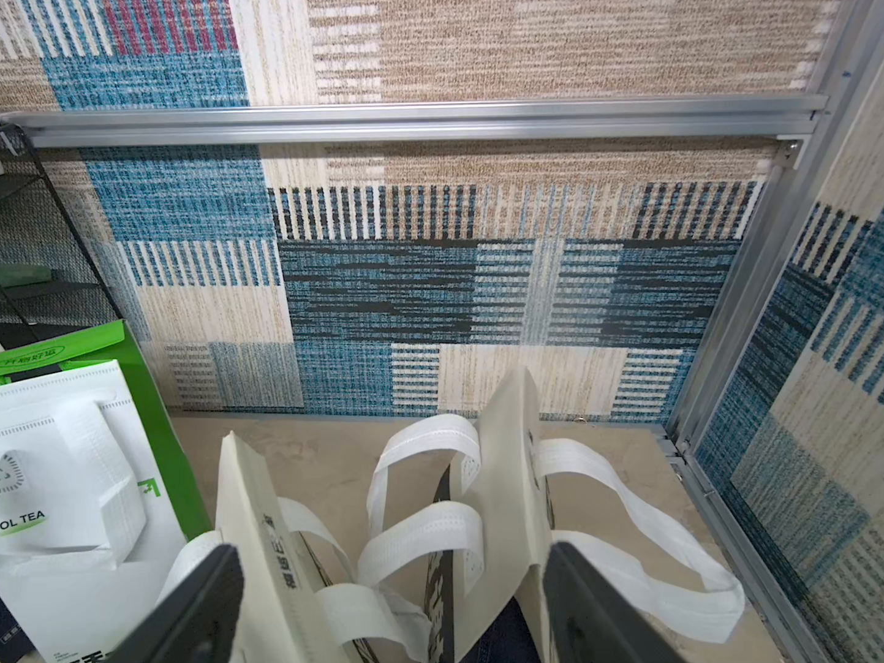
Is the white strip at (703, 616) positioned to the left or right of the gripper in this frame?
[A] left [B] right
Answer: B
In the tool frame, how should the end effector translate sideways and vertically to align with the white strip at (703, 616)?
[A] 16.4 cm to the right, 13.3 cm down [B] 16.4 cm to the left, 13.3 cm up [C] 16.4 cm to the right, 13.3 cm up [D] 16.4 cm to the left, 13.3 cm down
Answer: A
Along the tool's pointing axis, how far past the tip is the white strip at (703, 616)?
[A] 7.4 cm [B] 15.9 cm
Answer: A
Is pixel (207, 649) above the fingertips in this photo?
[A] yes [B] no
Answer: B
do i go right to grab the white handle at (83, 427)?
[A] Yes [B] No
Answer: B
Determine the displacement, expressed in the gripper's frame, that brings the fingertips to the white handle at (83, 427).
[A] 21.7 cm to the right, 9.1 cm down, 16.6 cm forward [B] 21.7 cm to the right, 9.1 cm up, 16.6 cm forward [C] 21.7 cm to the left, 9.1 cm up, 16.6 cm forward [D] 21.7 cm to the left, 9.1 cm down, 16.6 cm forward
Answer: D
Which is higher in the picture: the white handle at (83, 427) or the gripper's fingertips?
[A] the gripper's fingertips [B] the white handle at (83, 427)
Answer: B
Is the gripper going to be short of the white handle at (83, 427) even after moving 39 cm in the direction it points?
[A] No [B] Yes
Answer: A
